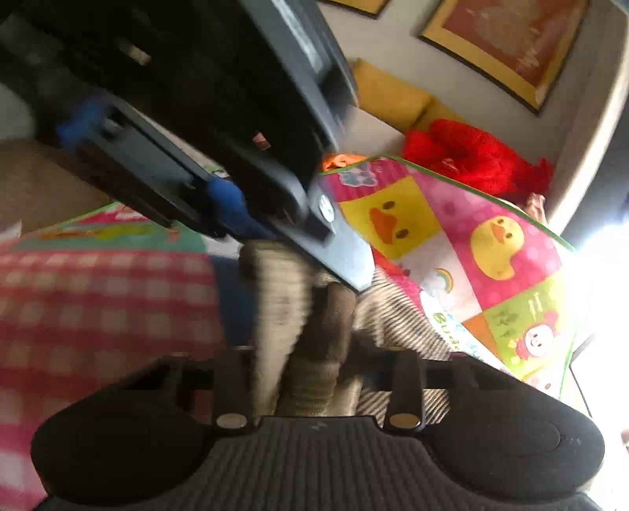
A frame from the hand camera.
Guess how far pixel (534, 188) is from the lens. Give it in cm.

about 78.4 centimeters

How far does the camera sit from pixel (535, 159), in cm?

about 100.7 centimeters

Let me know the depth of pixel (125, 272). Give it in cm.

about 16.9 centimeters

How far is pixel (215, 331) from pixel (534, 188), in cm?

about 105.7 centimeters

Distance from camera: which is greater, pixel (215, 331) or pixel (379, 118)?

pixel (379, 118)

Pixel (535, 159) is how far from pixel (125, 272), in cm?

about 148.6 centimeters

